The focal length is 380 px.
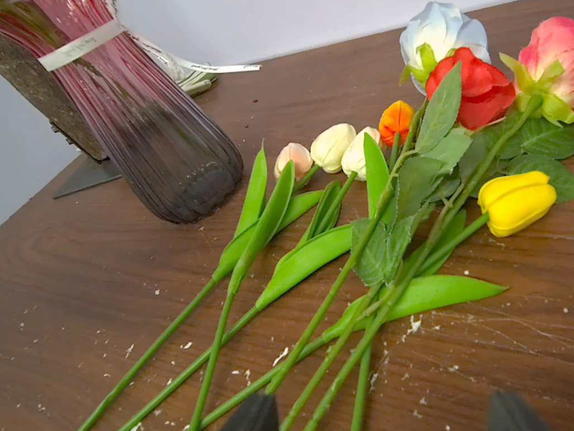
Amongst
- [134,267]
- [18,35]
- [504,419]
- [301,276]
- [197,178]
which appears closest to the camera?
[504,419]

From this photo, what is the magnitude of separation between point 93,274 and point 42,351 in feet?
0.268

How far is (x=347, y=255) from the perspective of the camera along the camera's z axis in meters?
0.286

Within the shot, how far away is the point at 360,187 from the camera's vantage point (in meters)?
0.333

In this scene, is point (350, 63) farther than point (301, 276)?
Yes

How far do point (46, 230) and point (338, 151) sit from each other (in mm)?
483

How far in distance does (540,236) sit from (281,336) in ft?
0.599

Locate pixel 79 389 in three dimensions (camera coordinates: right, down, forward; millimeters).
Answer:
(-157, 126, 342)

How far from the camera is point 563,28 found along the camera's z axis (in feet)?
0.769

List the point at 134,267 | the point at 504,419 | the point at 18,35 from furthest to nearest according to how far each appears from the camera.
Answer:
the point at 134,267 → the point at 18,35 → the point at 504,419

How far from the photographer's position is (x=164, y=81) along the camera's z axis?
0.373 metres

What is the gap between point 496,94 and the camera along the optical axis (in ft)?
0.813

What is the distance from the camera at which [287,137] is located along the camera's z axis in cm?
46.3

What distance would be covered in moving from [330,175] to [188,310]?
0.544ft

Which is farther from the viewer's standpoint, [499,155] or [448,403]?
[499,155]

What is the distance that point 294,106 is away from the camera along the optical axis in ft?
1.695

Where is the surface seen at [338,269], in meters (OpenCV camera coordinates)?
(0.042, 0.037, 0.282)

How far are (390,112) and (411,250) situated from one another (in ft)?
0.419

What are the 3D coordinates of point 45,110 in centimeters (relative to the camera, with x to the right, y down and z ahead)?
(-33.7, -14.3, 62.3)

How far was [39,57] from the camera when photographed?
0.334 metres

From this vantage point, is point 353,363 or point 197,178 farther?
point 197,178

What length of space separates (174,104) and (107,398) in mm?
230

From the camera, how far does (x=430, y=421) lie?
183 mm
